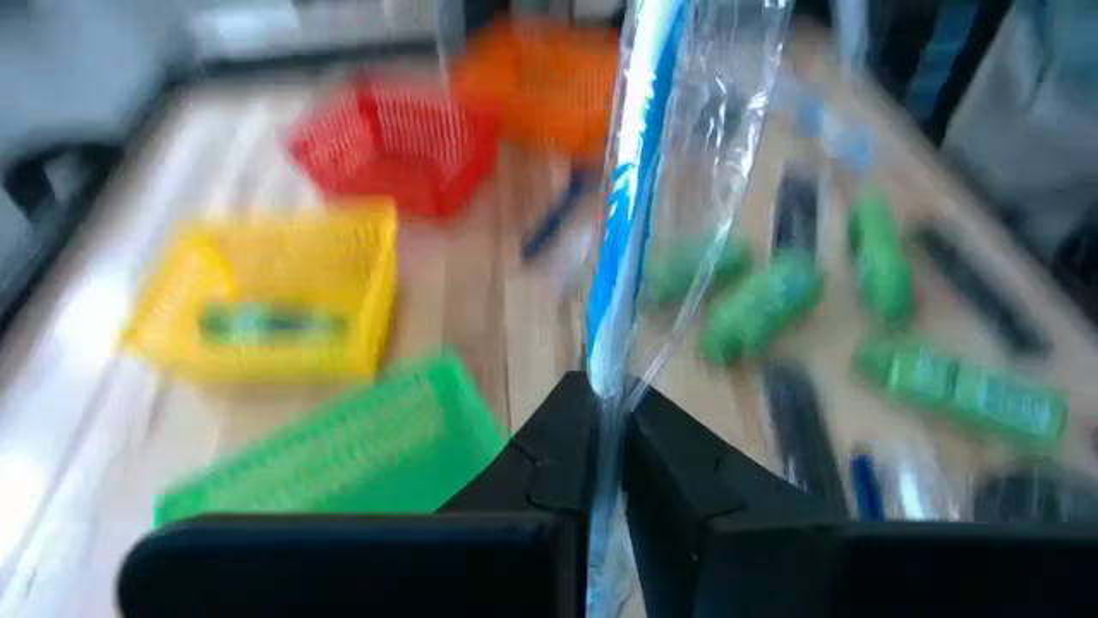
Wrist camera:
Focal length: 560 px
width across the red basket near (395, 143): 163 millimeters
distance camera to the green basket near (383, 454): 295 millimeters
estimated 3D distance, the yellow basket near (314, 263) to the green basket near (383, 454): 168 millimeters
